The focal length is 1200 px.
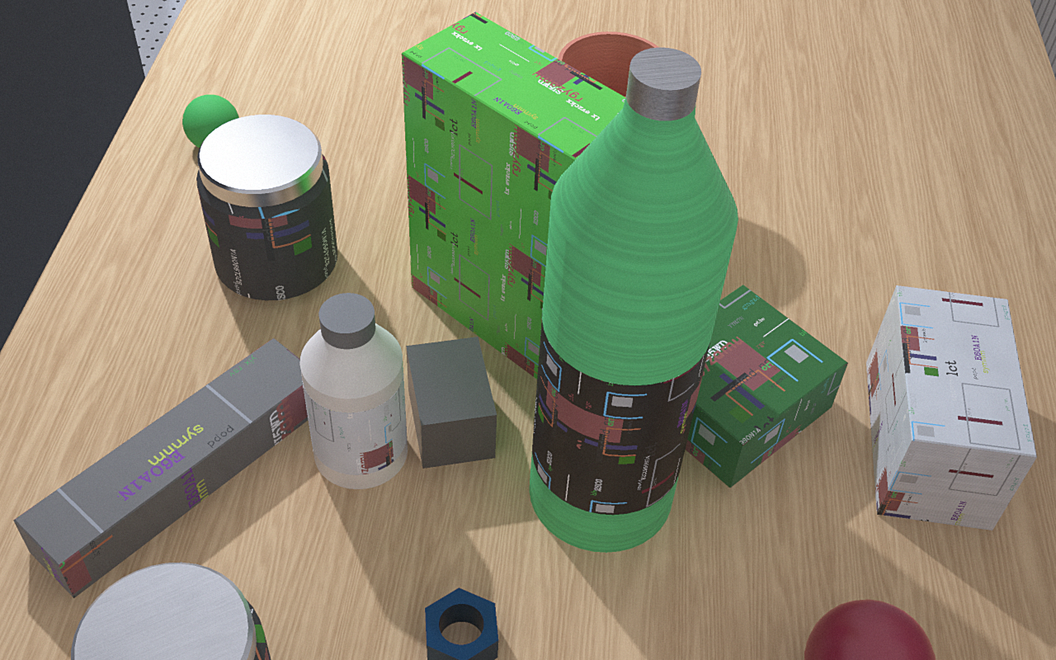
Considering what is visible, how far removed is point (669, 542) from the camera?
0.710m

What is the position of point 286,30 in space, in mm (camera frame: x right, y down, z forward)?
(-210, -260, 1040)

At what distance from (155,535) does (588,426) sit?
0.269m

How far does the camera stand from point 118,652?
1.722 feet

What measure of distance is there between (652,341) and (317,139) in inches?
12.78

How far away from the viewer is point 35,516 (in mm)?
662

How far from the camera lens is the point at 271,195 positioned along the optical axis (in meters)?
0.755

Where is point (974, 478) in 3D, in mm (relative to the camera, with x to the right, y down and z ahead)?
(257, 85, 689)

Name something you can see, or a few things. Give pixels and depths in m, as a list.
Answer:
- bottle (629, 312): 0.550 m
- box (166, 469): 0.687 m

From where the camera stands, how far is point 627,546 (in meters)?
0.703

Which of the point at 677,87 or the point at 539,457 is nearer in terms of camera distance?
the point at 677,87

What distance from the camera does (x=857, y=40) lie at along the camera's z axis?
1.068 meters

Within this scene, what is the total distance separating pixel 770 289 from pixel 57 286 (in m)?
0.499

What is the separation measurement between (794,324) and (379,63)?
1.458 ft

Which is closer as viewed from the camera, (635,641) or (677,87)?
(677,87)

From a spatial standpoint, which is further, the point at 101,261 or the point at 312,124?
the point at 312,124

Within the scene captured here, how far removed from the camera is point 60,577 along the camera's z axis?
0.658 metres

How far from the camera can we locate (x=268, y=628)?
66.2 cm
